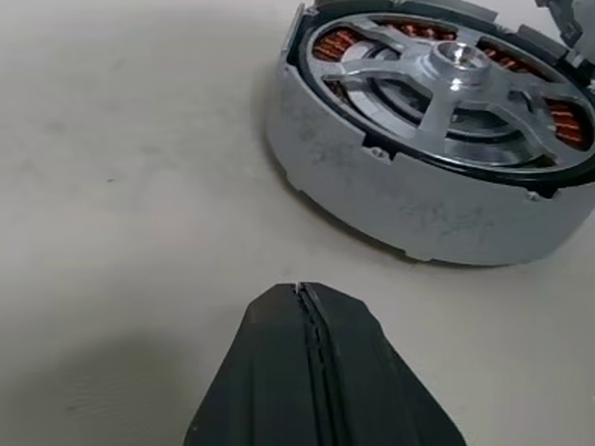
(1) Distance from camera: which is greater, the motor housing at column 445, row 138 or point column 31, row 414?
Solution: motor housing at column 445, row 138
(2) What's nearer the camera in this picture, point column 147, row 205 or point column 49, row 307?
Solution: point column 49, row 307
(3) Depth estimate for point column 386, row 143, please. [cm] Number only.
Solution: 14.6
